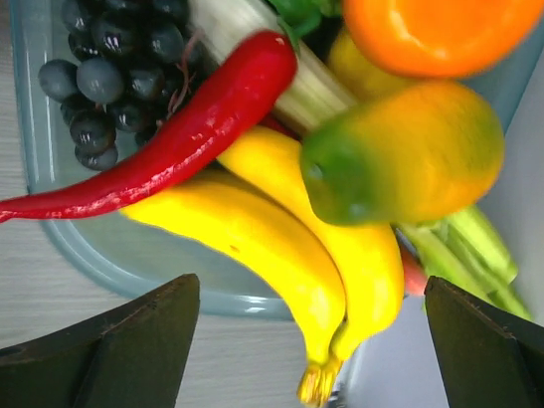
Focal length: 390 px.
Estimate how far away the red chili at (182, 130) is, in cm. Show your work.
True span ≈ 14.0 cm
Edges: (50, 218), (294, 57)
Apparent span = √((294 - 50)² + (218 - 57)²) = 292 px
Distance from the camera = focal length · true span / apparent span = 390 · 14.0 / 292 = 18.7 cm
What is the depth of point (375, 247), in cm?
20.4
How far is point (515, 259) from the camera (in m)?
0.249
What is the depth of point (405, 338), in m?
0.378
